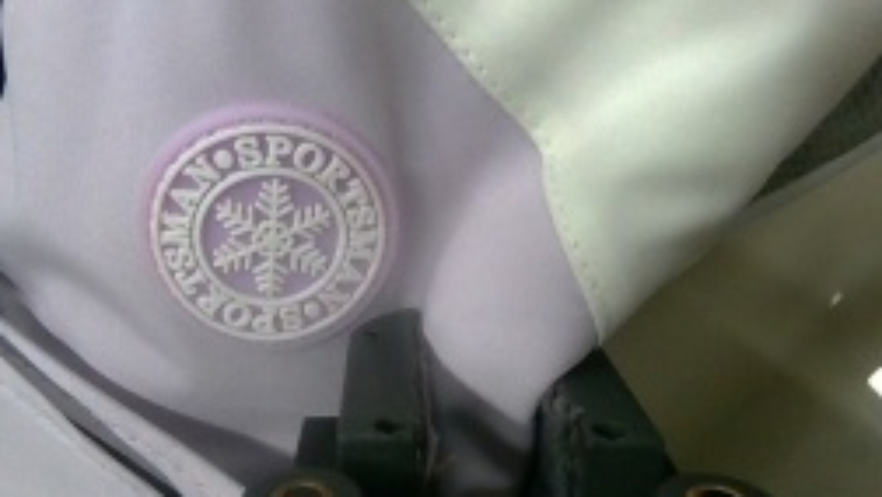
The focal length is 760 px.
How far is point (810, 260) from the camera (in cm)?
17.8
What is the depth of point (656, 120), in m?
0.08
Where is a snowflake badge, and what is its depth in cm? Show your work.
Location: (271, 232)
Edges: (156, 251), (382, 206)
Size in pixels = √((382 − 156)² + (251 − 206)²) = 230 px
True size ≈ 2.8 cm
Depth = focal length × true size / size in pixels = 760 × 2.8 / 230 = 9.3 cm
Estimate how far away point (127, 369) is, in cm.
10.4
